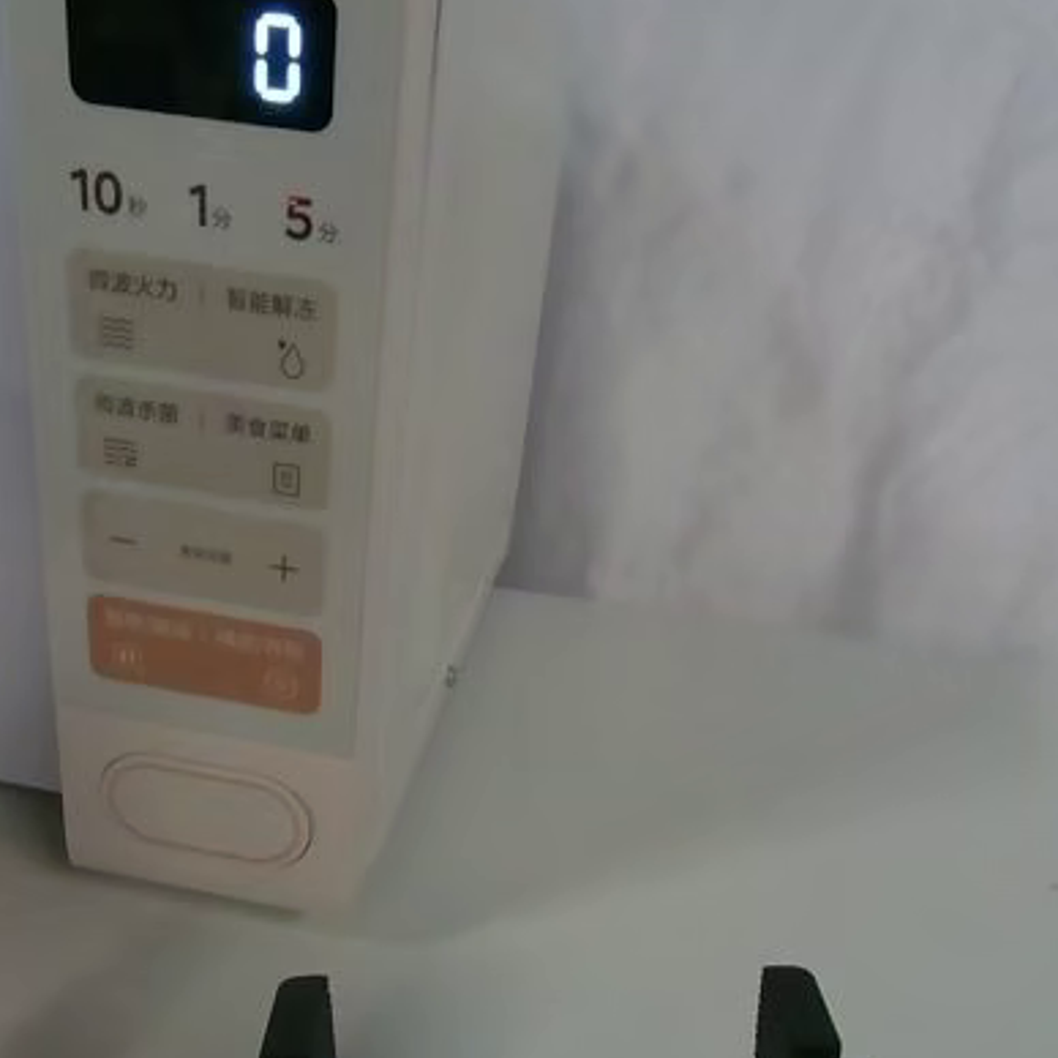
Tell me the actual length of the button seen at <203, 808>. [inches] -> About 2.2 inches
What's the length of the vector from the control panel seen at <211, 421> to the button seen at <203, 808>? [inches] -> About 4.1 inches
